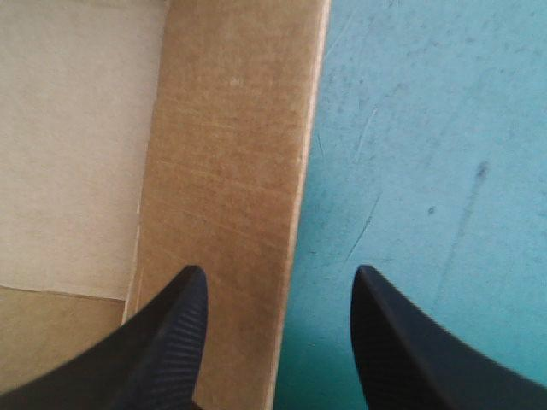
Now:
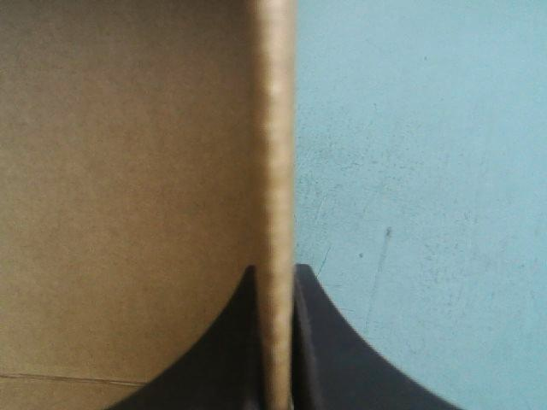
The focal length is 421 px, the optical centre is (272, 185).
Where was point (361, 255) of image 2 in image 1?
[431, 211]
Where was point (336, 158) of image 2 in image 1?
[400, 30]
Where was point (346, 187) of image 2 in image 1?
[415, 89]
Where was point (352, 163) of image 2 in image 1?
[430, 40]
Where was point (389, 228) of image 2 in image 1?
[483, 164]
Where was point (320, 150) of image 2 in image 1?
[371, 14]
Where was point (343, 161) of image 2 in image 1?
[412, 37]
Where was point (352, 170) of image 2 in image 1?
[428, 54]
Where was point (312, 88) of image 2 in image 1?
out of view
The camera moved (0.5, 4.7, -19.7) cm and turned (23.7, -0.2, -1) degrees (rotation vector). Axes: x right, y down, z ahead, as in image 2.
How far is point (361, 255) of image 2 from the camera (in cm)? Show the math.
Match in image 1: (431, 211)
Lens distortion: small
Corrected for the turn = (431, 211) rotated by (-23.7, 0.2, 1) degrees = (450, 405)
Disparity in y = 405 - 255 = 150 px
Pixels from centre = 405 - 185 = 220 px
Depth = (focal length × move down - pixels from centre × move ahead) / disparity = (421 × 4.7 - 220 × (-19.7)) / 150 = (1978.7 - (-4334)) / 150 = 6312.7 / 150 = 42.1 cm
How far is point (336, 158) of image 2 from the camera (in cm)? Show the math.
Match in image 1: (400, 30)
Lens distortion: small
Corrected for the turn = (400, 30) rotated by (-23.7, 0.2, 1) degrees = (395, 213)
Disparity in x = 395 - 336 = 59 px
Pixels from centre = 395 - 272 = 123 px
Depth = (focal length × move right - pixels from centre × move ahead) / disparity = (421 × 0.5 - 123 × (-19.7)) / 59 = (210.5 - (-2423.1)) / 59 = 2633.6 / 59 = 44.6 cm
